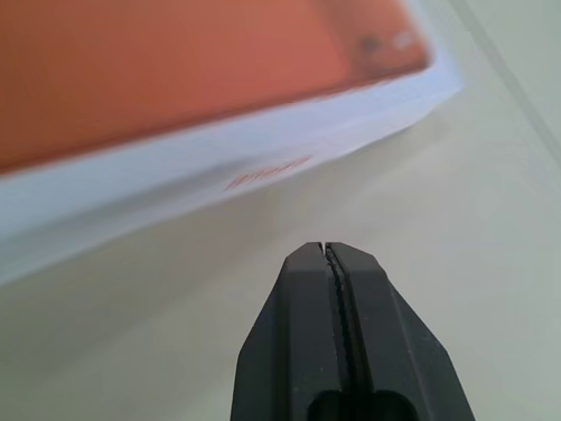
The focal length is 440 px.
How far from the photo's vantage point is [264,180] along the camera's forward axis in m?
0.147

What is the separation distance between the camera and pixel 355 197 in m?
0.170

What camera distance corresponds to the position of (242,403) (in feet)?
0.194

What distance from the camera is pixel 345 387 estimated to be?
0.199 feet

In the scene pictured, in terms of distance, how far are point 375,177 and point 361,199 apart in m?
0.014

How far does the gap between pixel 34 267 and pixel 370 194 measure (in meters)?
0.118

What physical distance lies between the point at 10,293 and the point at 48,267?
11 millimetres

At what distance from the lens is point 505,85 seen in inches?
9.74

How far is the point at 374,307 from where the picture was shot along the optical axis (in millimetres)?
69

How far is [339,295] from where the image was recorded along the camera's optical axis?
74mm

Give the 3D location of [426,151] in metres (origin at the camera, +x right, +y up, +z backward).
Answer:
(0.066, 0.026, -0.199)

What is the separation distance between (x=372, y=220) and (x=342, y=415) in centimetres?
11.5

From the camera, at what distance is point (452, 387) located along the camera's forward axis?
0.061 m

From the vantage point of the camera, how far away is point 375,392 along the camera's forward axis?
5.7 cm

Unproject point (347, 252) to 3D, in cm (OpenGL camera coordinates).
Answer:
(1.3, -0.8, -8.6)

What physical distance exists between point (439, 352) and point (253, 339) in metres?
0.028

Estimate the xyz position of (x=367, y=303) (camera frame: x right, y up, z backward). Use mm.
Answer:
(14, -15, -69)
